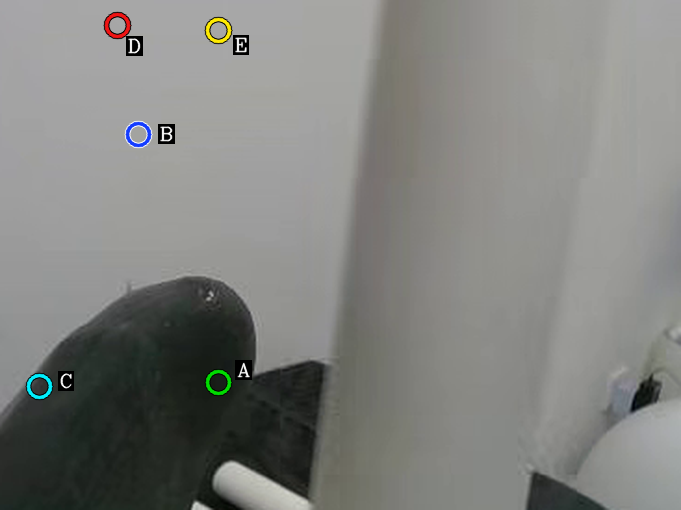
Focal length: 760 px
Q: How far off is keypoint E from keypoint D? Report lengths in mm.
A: 82 millimeters
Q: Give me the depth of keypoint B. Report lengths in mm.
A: 565 millimeters
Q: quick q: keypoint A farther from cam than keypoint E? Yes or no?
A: No
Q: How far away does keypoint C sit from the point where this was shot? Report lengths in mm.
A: 70 millimeters
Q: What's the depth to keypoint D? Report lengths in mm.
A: 529 millimeters
